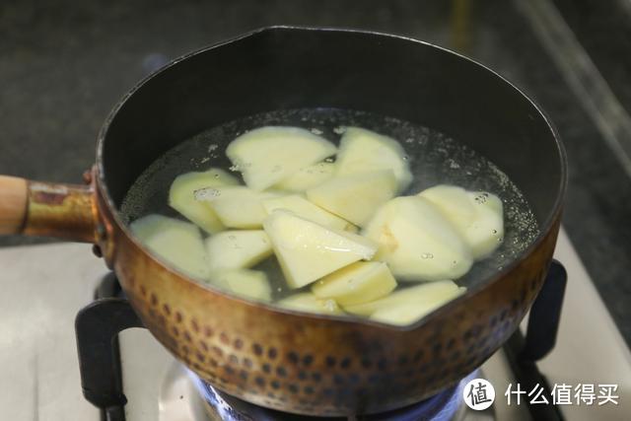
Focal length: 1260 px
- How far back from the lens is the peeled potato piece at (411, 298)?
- About 50.7 cm
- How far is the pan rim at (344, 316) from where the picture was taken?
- About 44.4 cm
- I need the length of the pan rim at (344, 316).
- About 17.5 cm
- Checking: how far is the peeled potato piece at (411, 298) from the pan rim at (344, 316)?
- About 6.9 cm
